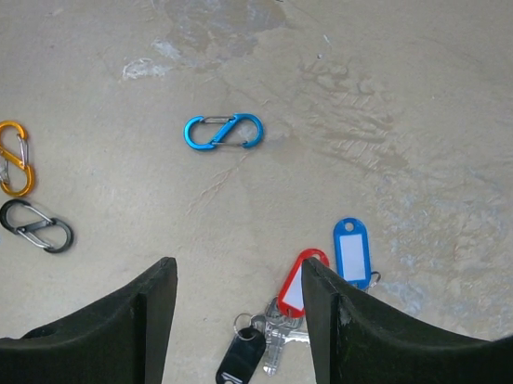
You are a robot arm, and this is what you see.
Compared with the spot now at the image centre, does the orange S-shaped clip slip out of the picture later or earlier when the camera turns left?
=> later
Would turning the camera right reduce the error in centring the orange S-shaped clip?
=> no
Which side edge of the image, left or right, would the blue tag at 351,246 reach first if pushed sideways along the shortest route out?
=> right
If you swept your eyes up from the bottom edge of the picture, which of the orange S-shaped clip or the blue tag at 351,246 would you come to first?
=> the blue tag
Judged from the camera's view, is the sentence 'the blue tag at 351,246 is not on the gripper's left' true or false?
=> true
